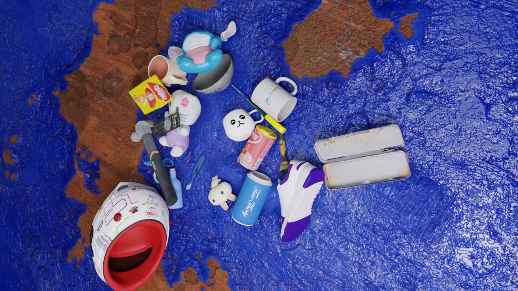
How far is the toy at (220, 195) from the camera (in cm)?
115.0
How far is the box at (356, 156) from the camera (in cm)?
94.7
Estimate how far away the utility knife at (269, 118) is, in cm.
108.3
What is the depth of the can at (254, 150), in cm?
107.5
